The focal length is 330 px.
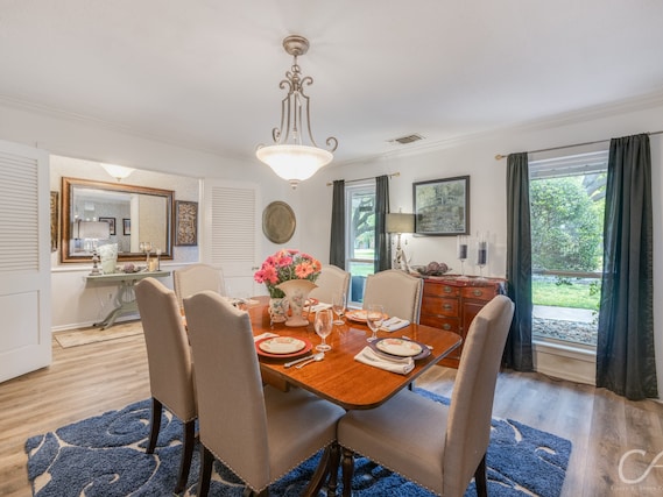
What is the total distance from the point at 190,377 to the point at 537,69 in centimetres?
287

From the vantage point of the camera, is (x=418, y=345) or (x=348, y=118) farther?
(x=348, y=118)

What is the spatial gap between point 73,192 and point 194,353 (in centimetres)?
464

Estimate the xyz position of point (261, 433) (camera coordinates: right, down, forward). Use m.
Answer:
(-0.25, 0.65, 1.15)

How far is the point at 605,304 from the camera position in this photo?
9.16 feet

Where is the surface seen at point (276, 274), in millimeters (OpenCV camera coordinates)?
(-321, 149, 1888)

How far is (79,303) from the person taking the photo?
4583 mm

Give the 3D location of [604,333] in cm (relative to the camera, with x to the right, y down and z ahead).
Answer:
(231, 72, 280)

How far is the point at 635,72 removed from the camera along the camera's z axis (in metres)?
2.28

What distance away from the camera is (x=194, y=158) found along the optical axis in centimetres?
403

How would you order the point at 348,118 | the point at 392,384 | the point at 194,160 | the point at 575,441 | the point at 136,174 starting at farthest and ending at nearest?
the point at 136,174 → the point at 194,160 → the point at 348,118 → the point at 575,441 → the point at 392,384

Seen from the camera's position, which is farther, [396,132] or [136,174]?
[136,174]

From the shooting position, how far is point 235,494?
5.21 ft

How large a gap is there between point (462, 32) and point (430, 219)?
2.29 metres

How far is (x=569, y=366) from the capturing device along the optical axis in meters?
3.07

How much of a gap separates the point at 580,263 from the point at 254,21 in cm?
332

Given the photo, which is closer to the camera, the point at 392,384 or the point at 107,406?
the point at 392,384

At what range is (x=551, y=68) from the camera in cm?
222

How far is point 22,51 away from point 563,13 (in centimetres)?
316

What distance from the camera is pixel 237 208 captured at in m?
4.27

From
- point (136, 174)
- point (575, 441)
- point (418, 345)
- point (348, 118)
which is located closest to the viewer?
point (418, 345)

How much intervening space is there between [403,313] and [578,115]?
8.05 ft

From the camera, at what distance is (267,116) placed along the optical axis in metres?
3.09
